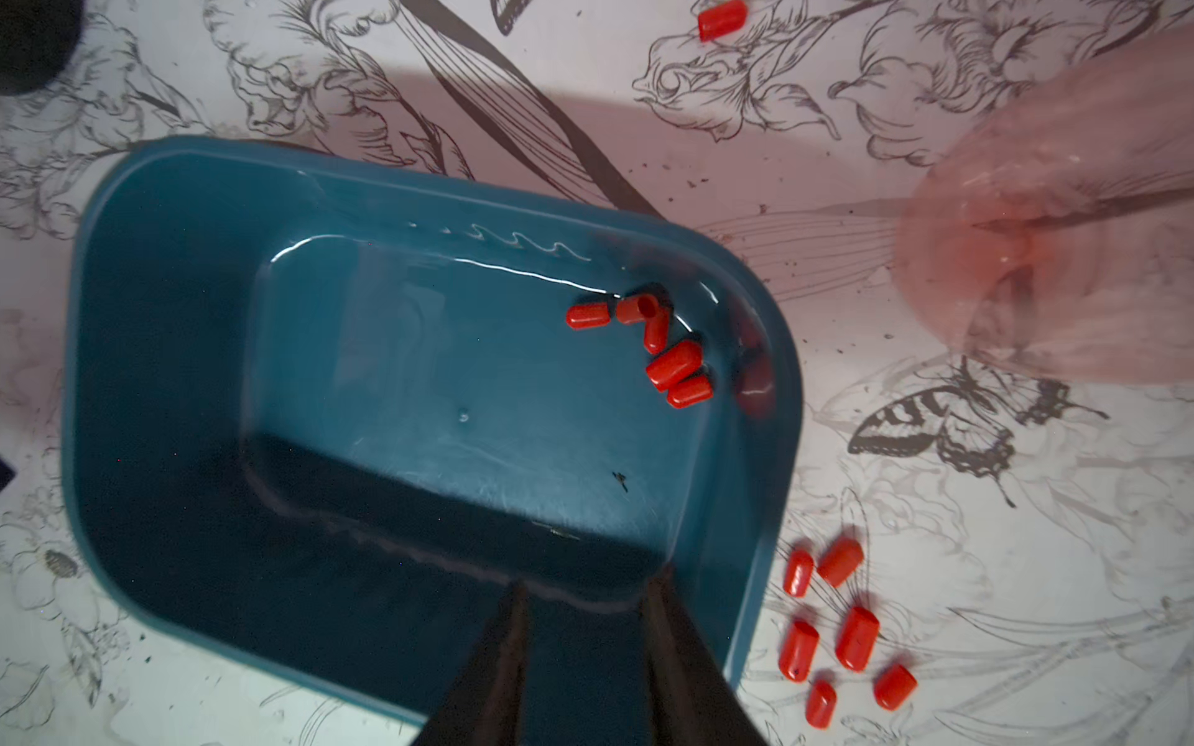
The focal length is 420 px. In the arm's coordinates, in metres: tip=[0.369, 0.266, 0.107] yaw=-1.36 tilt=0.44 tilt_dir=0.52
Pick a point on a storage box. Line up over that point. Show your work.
Storage box: at (129, 362)
Going straight down, the gripper lands at: (618, 476)
Offset right in the image ~ -0.191 m
Offset up in the image ~ 0.046 m
Image right, in the arm's axes = (cos(yaw), sin(yaw)) = (cos(-1.36), sin(-1.36)) = (0.209, -0.978)
Image up, in the arm's axes = (-sin(yaw), cos(yaw)) = (0.978, 0.209)
Move = offset right * image right + offset up * image up = -0.191 * (0.209, -0.978) + 0.046 * (0.978, 0.209) = (0.005, 0.196) m
Target = tip + move = (0.369, 0.266) + (0.005, 0.196) = (0.374, 0.462) m
Length of the move = sqrt(0.005**2 + 0.196**2) = 0.196 m
Lined up to begin with (within 0.02 m)? 0.196 >= 0.02, so no
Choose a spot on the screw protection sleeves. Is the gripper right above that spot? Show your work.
Screw protection sleeves: at (674, 364)
Going straight down, the gripper lands at: (618, 476)
Offset right in the image ~ 0.023 m
Offset up in the image ~ 0.047 m
Image right, in the arm's axes = (cos(yaw), sin(yaw)) = (cos(-1.36), sin(-1.36)) = (0.209, -0.978)
Image up, in the arm's axes = (-sin(yaw), cos(yaw)) = (0.978, 0.209)
Move = offset right * image right + offset up * image up = 0.023 * (0.209, -0.978) + 0.047 * (0.978, 0.209) = (0.051, -0.013) m
Target = tip + move = (0.369, 0.266) + (0.051, -0.013) = (0.420, 0.253) m
Length of the move = sqrt(0.051**2 + (-0.013)**2) = 0.053 m
Lined up (within 0.02 m)? 0.053 >= 0.02, so no
